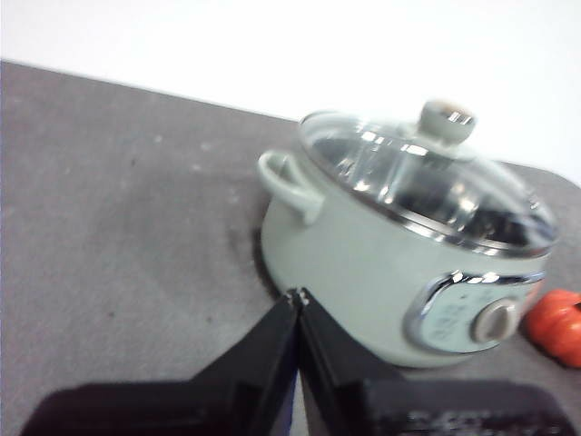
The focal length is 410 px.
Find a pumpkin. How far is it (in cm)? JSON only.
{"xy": [556, 324], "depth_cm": 41.9}
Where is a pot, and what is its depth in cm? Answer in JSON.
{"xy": [381, 273], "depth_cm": 29.3}
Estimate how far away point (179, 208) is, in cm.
45.7
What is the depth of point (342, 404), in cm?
6.8
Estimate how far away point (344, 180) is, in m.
0.29
